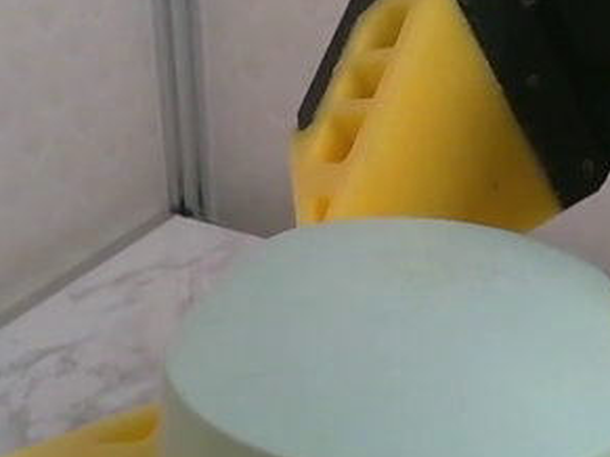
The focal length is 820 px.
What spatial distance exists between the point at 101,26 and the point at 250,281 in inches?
29.16

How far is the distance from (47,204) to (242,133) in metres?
0.217

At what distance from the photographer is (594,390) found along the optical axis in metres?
0.066

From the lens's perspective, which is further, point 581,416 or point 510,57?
point 510,57

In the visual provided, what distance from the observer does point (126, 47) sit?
2.664 feet

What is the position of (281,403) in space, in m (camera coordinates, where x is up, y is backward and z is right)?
(-0.013, -0.064, -0.002)

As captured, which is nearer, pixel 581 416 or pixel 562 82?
pixel 581 416

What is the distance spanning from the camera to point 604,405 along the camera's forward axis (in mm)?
65

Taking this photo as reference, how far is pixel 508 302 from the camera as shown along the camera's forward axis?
0.248ft

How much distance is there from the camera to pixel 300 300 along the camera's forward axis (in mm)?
77

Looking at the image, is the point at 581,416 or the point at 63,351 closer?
the point at 581,416

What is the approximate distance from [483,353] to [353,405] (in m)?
0.013

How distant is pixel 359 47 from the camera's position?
152mm

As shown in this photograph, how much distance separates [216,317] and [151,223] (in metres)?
0.833

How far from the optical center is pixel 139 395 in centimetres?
62.3

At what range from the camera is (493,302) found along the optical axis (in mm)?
76

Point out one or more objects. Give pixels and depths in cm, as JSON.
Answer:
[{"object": "case", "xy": [405, 416], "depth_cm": 6.2}]

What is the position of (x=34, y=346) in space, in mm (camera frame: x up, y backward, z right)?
(-93, -677, -212)
